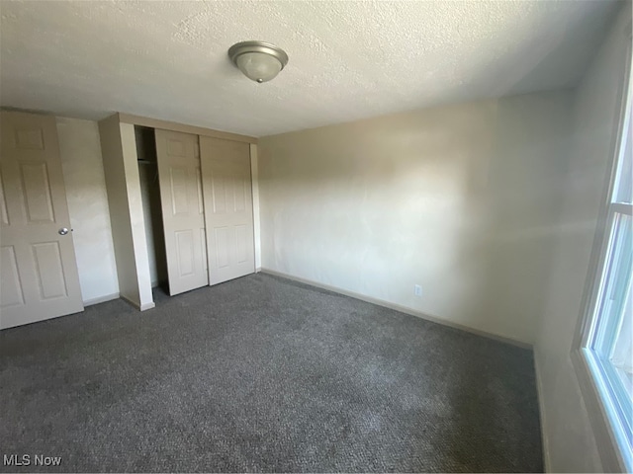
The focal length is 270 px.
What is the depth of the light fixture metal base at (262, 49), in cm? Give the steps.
Opposite edges: (227, 52), (287, 55)
True span ≈ 31.4 cm
Span in the image = √((287 - 227)² + (55 - 52)²) = 60 px
Distance from the camera = focal length · true span / span in the image = 270 · 31.4 / 60 = 141.3 cm
